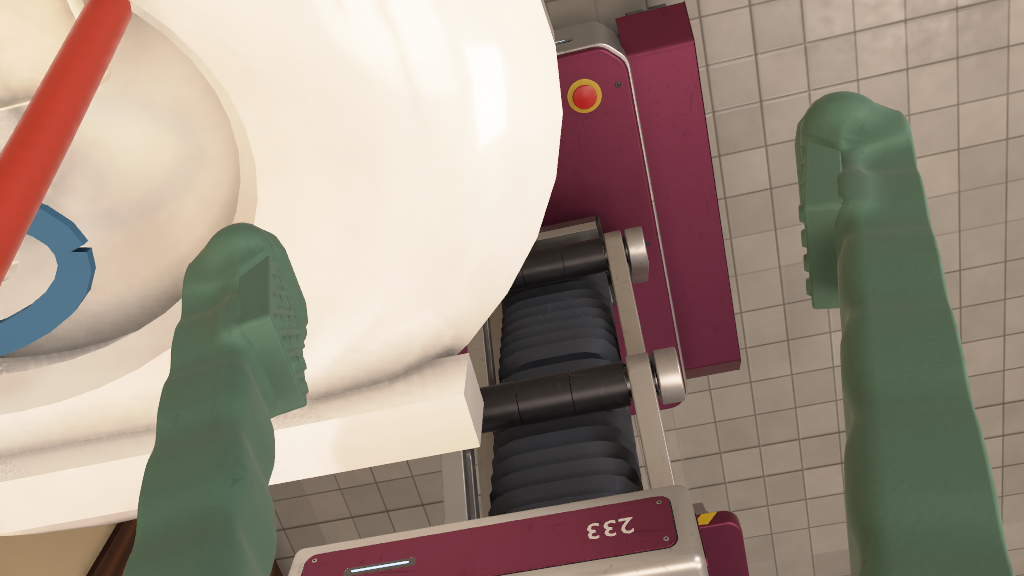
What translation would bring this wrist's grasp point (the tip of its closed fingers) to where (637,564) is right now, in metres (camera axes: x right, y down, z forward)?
(0.075, 0.190, 0.396)

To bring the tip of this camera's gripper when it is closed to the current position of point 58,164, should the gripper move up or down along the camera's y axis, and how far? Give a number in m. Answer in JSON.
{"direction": "up", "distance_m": 0.035}

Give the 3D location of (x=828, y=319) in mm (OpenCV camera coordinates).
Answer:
(601, 60, 1693)

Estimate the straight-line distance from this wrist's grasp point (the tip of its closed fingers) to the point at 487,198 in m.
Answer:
0.472

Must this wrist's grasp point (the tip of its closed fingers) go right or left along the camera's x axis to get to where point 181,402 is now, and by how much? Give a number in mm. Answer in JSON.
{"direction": "left", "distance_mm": 51}

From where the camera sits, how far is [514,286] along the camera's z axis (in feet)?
3.672

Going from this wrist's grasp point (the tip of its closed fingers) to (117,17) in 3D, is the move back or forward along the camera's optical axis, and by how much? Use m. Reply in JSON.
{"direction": "forward", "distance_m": 0.241}

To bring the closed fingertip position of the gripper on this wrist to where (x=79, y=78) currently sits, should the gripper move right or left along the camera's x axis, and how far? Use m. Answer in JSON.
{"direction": "left", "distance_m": 0.187}

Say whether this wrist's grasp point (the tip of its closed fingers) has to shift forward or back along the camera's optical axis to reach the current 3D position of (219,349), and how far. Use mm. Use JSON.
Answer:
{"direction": "back", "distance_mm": 36}

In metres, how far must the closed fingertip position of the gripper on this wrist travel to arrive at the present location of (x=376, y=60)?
0.449

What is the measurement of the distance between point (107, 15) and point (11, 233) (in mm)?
145

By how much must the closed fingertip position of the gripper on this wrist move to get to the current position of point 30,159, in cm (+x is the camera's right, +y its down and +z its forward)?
(-18.5, -3.4, 16.0)

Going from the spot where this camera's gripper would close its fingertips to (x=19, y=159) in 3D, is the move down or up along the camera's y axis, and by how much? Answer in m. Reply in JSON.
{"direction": "up", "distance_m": 0.034}

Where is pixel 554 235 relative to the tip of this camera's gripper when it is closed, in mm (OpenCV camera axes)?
(57, -62, 1121)

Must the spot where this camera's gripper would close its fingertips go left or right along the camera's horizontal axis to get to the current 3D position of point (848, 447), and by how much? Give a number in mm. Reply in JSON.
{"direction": "right", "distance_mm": 28}

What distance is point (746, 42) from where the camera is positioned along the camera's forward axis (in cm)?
146.0

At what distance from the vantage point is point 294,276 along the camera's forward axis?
0.566ft

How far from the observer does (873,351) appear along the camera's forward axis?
0.097 metres
